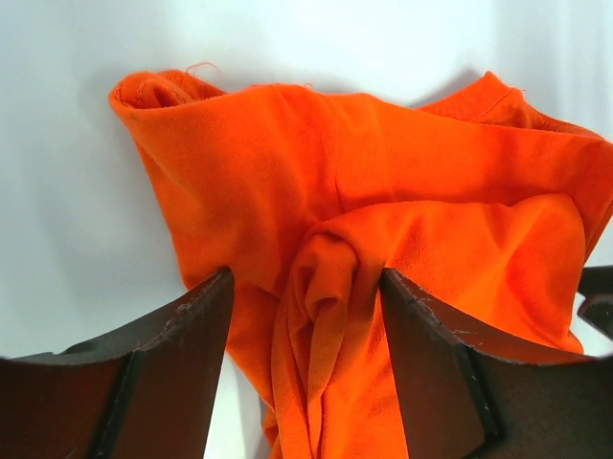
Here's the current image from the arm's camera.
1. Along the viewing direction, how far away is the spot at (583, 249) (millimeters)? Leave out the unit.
188
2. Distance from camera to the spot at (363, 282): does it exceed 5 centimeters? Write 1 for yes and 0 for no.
1
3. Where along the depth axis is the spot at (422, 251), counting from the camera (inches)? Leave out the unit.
5.8
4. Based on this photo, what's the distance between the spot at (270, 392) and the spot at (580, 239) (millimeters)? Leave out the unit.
168
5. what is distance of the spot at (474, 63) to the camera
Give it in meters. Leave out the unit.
0.209
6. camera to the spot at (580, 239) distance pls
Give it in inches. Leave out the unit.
7.3
